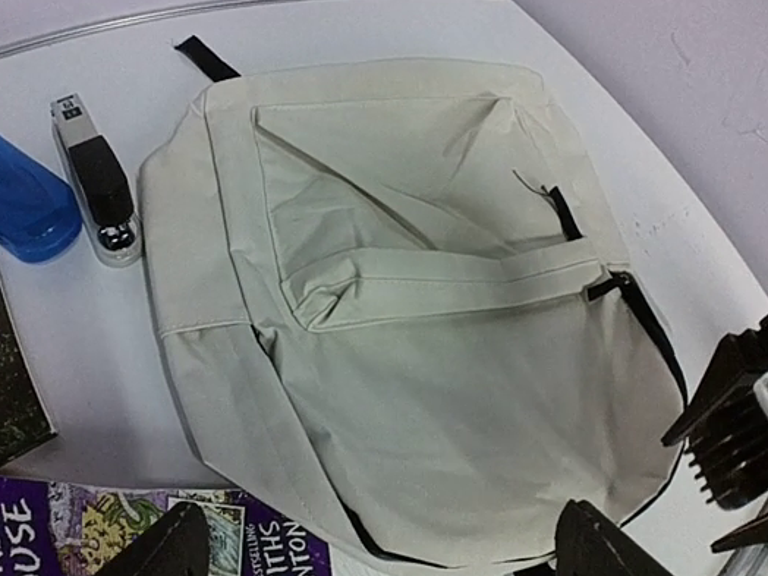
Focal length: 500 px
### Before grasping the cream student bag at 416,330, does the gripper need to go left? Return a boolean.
False

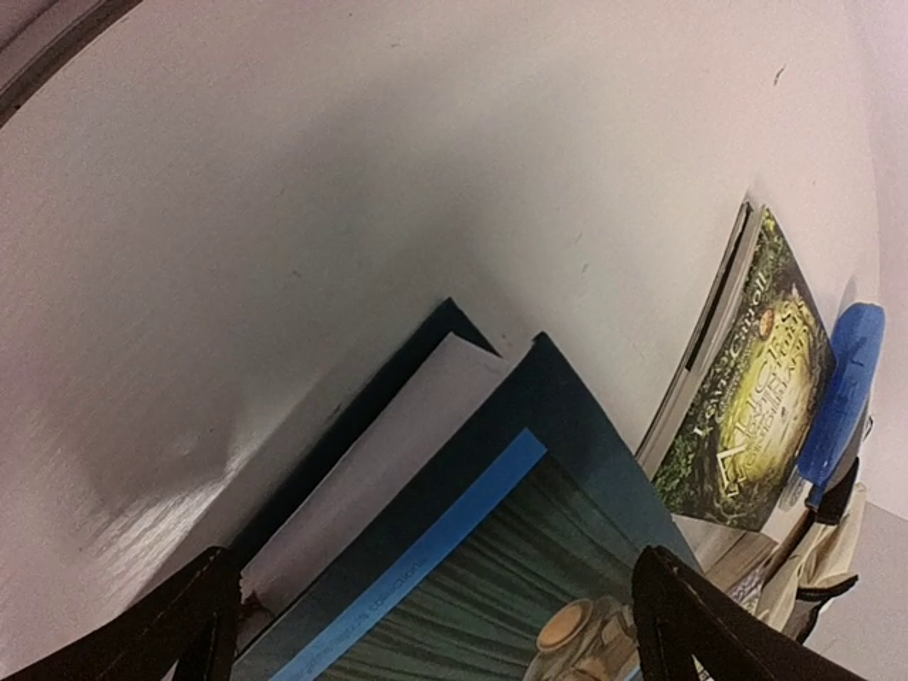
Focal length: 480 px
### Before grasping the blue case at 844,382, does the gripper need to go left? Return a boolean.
False

